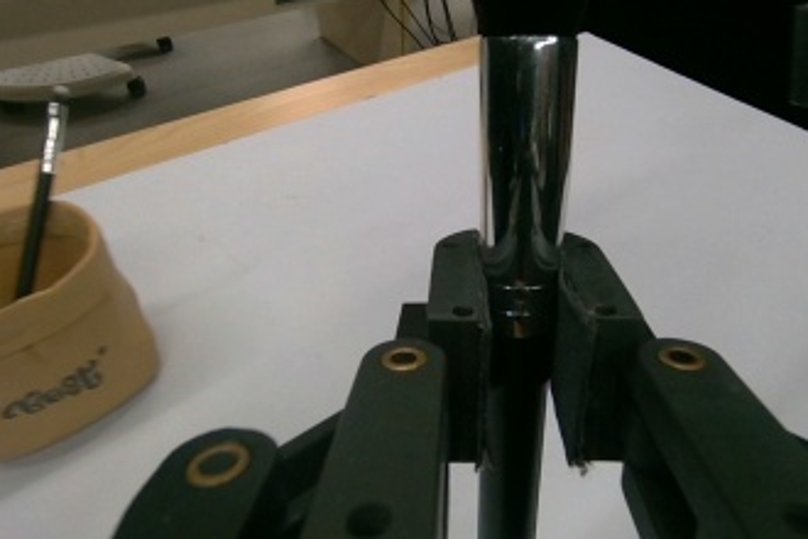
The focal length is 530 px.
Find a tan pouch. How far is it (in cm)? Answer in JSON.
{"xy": [47, 361], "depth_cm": 19.9}
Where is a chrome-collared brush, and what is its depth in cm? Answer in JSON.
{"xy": [55, 106], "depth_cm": 22.3}
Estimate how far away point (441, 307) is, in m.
0.079
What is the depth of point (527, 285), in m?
0.088
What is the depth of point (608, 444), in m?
0.080
